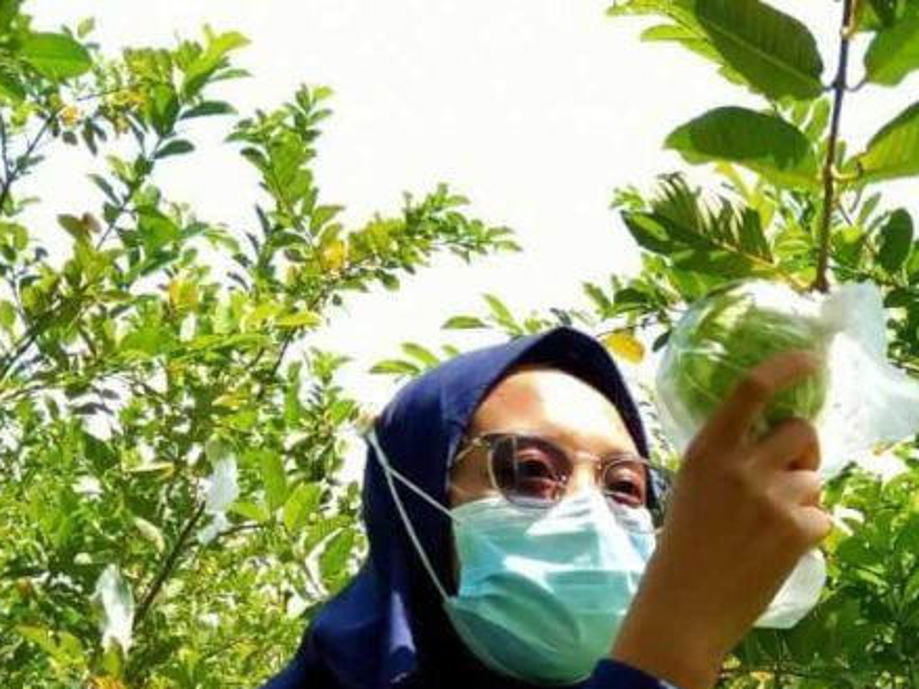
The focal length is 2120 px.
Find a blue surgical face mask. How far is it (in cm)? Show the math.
Pixel: (539, 579)
Opposite edges: (411, 539), (629, 606)
Size in pixels = sqrt((629 - 411)**2 + (606 - 539)**2) = 228 px
Physical size ~ 14.4 cm
Depth = focal length * physical size / size in pixels = 2120 * 14.4 / 228 = 133.9 cm
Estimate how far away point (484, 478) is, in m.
1.371
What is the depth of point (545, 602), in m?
1.311
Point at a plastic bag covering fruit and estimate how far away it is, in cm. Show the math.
Pixel: (821, 398)
Opposite edges: (740, 285), (825, 579)
Size in pixels = sqrt((825 - 740)**2 + (579 - 285)**2) = 306 px
Physical size ~ 14.6 cm
Depth = focal length * physical size / size in pixels = 2120 * 14.6 / 306 = 101.2 cm
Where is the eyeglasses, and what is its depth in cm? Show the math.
Pixel: (553, 472)
Opposite edges: (455, 453), (670, 491)
Size in pixels = sqrt((670 - 455)**2 + (491 - 453)**2) = 218 px
Physical size ~ 14.0 cm
Depth = focal length * physical size / size in pixels = 2120 * 14.0 / 218 = 136.1 cm
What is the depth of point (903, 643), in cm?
158.8
